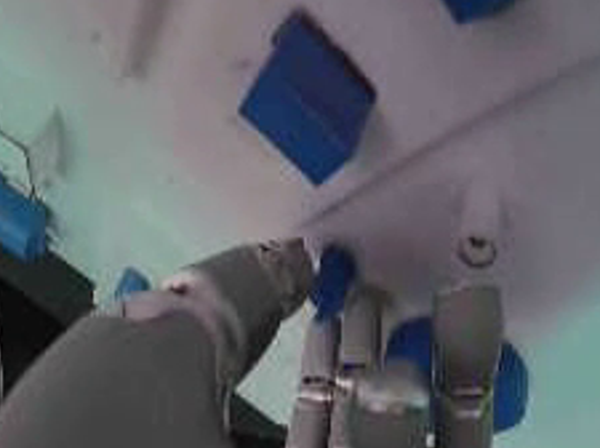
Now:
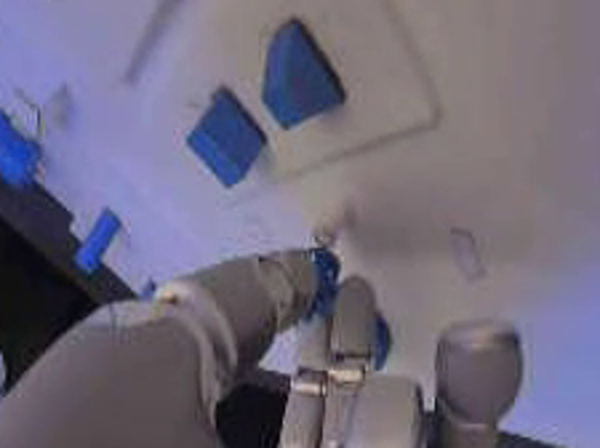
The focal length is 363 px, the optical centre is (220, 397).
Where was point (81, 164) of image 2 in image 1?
[93, 217]
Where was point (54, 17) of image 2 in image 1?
[26, 1]
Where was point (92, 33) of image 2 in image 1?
[75, 3]
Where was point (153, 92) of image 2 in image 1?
[174, 72]
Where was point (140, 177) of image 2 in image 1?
[167, 217]
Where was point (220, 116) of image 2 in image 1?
[295, 58]
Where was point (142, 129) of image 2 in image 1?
[164, 141]
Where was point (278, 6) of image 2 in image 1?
out of view
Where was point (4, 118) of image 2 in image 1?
out of view
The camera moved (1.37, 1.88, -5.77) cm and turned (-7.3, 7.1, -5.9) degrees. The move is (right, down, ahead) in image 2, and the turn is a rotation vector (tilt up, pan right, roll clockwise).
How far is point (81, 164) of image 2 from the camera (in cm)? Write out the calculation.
In image 1: (93, 217)
Lens distortion: too large to triangulate
Estimated depth ~ 22.6 cm
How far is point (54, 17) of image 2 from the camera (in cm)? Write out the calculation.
In image 1: (26, 1)
Lens distortion: too large to triangulate
Estimated depth ~ 11.3 cm
